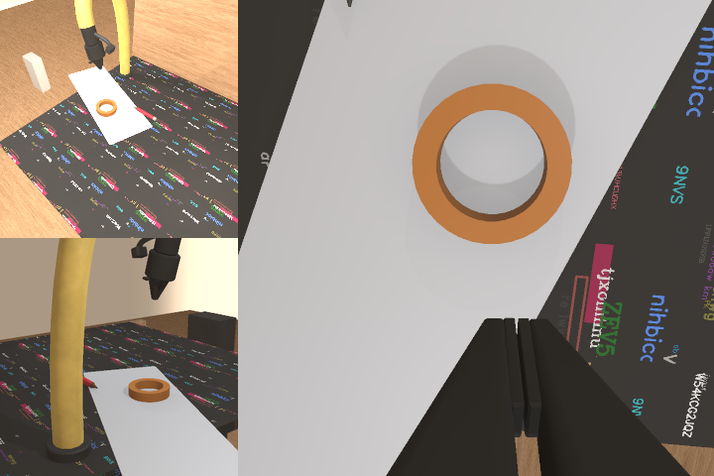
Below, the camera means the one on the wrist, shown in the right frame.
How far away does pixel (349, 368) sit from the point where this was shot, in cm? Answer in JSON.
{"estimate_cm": 39.8}
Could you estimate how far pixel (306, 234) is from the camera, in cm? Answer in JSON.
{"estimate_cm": 36.8}
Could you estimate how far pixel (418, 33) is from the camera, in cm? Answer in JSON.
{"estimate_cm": 32.5}
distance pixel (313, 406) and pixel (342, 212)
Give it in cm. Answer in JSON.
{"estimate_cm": 17.6}
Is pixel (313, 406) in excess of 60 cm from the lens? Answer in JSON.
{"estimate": false}
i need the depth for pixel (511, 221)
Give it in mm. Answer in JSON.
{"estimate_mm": 332}
